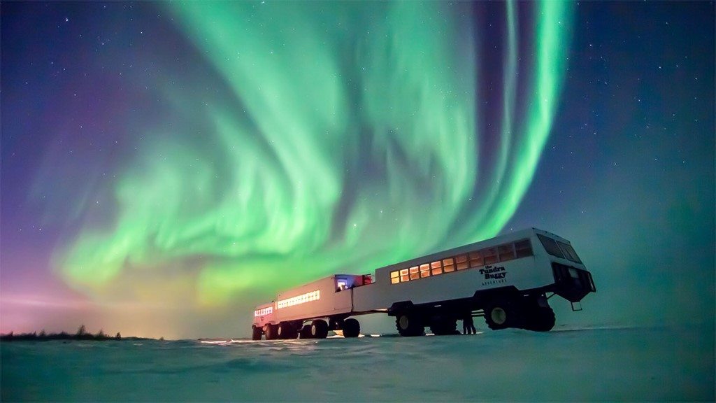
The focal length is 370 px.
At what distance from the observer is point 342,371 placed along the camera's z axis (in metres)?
10.5

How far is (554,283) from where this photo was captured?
18562mm

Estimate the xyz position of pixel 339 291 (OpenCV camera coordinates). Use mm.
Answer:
(-1613, 7821, 31984)

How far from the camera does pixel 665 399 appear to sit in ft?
25.9

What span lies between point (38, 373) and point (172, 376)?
4136 mm

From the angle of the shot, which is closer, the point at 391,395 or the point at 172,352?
the point at 391,395

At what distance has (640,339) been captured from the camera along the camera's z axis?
14.2 metres

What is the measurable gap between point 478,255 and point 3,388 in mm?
20545

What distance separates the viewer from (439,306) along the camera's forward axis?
23906 mm

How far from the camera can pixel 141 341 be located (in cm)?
2006

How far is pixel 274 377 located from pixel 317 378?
1150mm

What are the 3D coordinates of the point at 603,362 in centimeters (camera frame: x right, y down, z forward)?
(707, 465, 1060)

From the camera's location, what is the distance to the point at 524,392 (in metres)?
8.31

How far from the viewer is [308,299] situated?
35.6 meters

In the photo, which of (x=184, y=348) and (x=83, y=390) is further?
(x=184, y=348)

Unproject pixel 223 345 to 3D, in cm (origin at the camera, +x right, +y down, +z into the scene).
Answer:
(-693, 743, 1891)

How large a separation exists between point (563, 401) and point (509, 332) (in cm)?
1041

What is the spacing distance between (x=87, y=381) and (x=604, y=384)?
42.4 feet

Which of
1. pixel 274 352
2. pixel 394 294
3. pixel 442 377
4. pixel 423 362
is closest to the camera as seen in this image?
pixel 442 377

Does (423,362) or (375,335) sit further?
(375,335)

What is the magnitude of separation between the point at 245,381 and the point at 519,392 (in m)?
6.59

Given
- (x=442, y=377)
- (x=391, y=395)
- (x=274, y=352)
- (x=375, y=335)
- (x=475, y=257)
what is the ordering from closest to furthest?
(x=391, y=395) → (x=442, y=377) → (x=274, y=352) → (x=475, y=257) → (x=375, y=335)

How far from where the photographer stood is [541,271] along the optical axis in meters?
19.1
